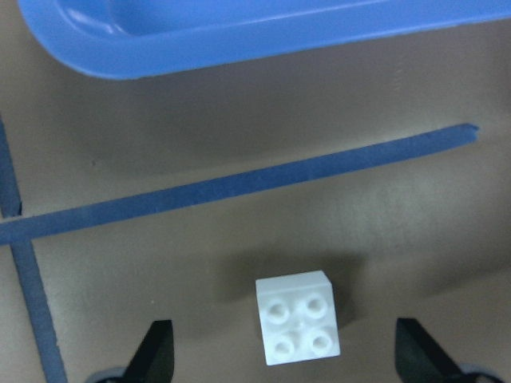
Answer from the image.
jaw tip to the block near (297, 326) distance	0.6 cm
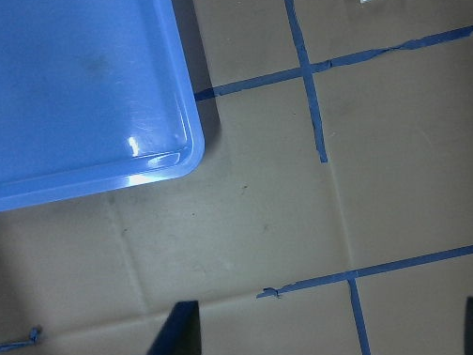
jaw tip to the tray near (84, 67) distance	40.8 cm
